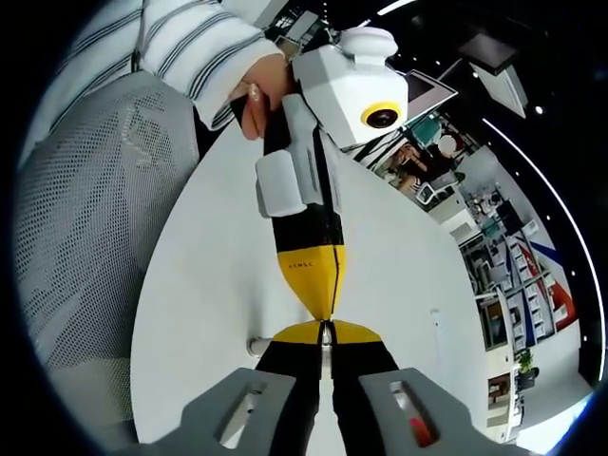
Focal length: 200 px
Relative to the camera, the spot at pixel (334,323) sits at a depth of 0.106 m.
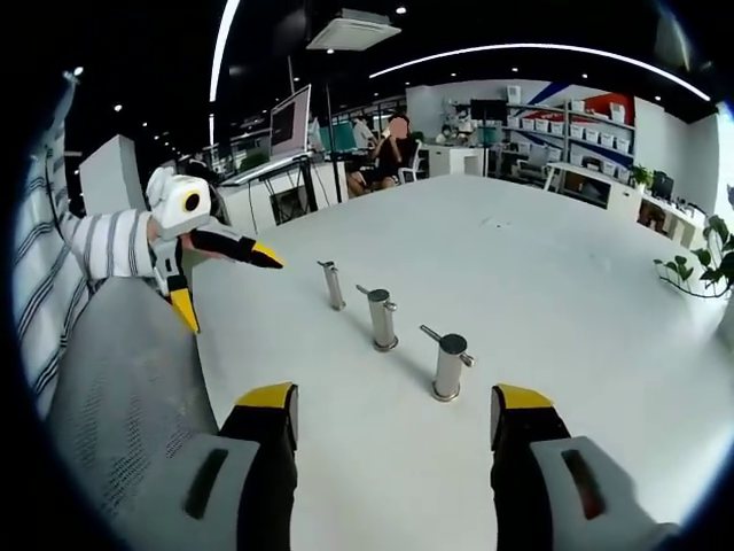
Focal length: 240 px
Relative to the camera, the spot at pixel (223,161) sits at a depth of 3.638 m.
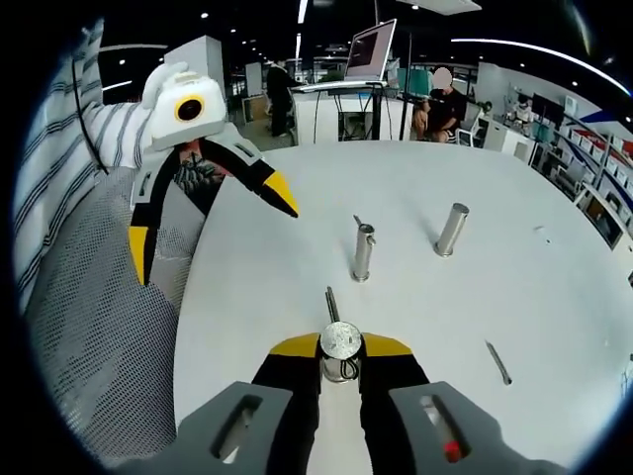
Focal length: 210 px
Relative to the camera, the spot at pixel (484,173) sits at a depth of 0.424 m.
